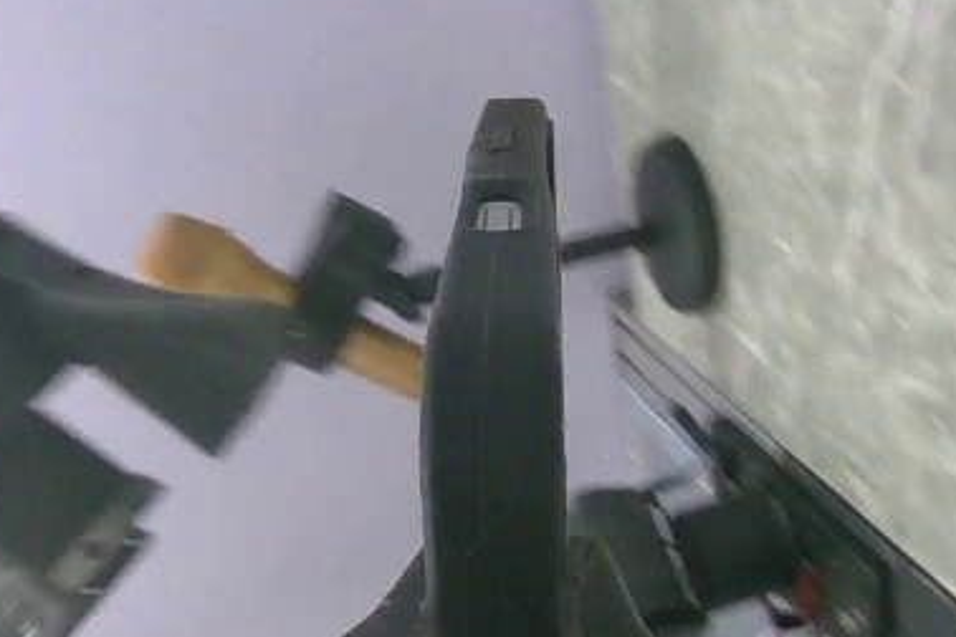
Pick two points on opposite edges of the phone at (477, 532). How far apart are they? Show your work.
True size ≈ 1.2 cm
Edges: (426, 534), (565, 530)
Apparent size = √((565 − 426)² + (534 − 530)²) = 139 px
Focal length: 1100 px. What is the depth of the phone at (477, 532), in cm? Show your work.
Depth = focal length × true size ÷ apparent size = 1100 × 1.2 ÷ 139 = 9.5 cm
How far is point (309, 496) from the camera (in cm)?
84.1
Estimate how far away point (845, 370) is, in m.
0.52
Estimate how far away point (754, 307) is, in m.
0.60
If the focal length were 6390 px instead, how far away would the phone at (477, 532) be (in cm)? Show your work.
Depth = focal length × true size ÷ apparent size = 6390 × 1.2 ÷ 139 = 55.2 cm
